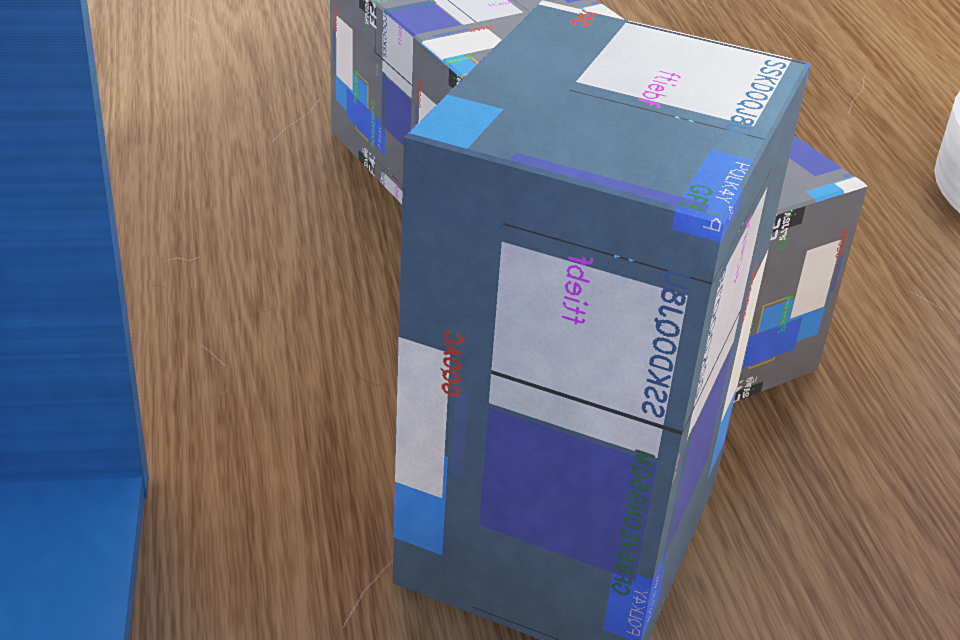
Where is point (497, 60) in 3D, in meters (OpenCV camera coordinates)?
(0.004, -0.056, 0.288)

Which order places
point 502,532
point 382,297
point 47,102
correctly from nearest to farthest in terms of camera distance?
1. point 47,102
2. point 502,532
3. point 382,297

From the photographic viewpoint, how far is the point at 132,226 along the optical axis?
1.513 ft

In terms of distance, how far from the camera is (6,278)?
311 mm

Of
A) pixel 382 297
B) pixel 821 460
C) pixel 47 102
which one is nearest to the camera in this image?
pixel 47 102

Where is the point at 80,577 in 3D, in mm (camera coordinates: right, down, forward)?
(-97, 63, 326)

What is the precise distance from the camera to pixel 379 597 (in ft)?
1.11

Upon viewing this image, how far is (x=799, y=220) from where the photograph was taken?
0.37m

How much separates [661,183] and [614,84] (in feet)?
0.13

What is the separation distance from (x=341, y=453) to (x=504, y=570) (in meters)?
0.08

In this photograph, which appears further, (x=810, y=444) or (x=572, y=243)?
(x=810, y=444)

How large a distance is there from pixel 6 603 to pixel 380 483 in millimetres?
101

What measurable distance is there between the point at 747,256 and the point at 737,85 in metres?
0.04

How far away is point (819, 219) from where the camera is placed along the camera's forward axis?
1.229 feet

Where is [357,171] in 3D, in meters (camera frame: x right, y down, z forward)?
(-0.045, -0.055, 0.498)

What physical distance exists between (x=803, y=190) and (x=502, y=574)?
13.8 cm

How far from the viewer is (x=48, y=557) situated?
331 millimetres

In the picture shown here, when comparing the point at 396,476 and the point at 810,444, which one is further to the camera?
the point at 810,444

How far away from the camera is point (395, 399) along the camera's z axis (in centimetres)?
39.7

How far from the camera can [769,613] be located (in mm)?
340

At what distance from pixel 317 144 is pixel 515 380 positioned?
251mm

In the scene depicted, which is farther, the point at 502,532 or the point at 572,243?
the point at 502,532

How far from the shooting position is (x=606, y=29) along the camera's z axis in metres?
0.30
